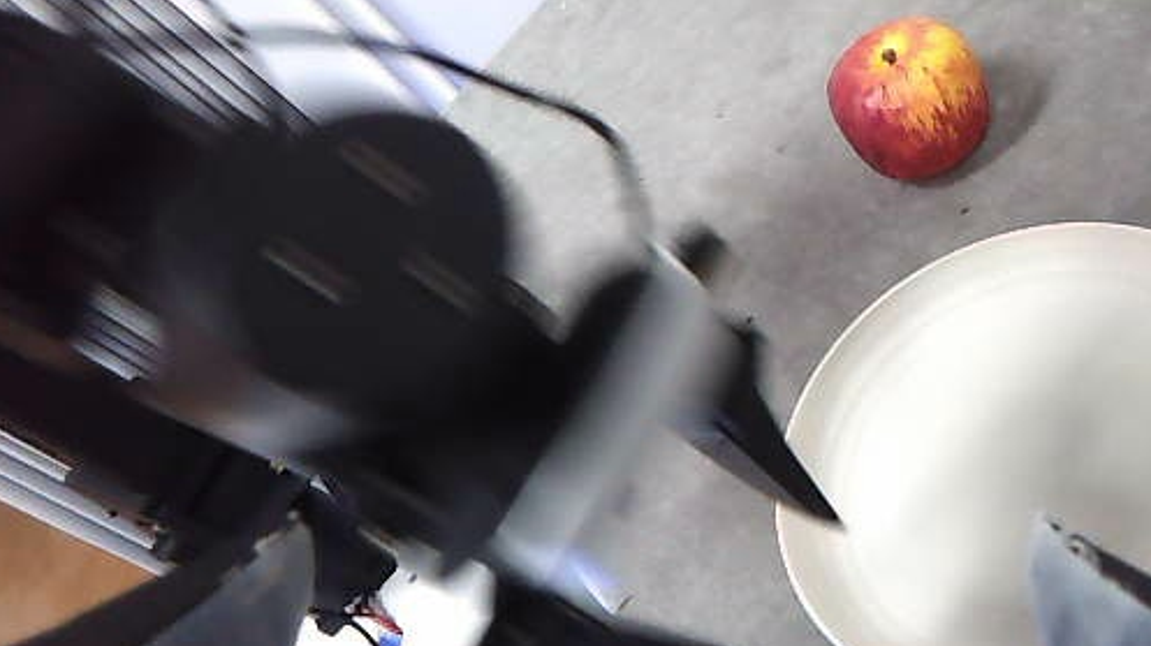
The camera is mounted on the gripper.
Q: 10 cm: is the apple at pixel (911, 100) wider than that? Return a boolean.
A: false
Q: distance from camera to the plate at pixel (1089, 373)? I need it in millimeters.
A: approx. 413 mm
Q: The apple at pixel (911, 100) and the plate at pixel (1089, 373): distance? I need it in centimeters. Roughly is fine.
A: approx. 15 cm
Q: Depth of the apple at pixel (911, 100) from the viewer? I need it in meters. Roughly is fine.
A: approx. 0.48 m
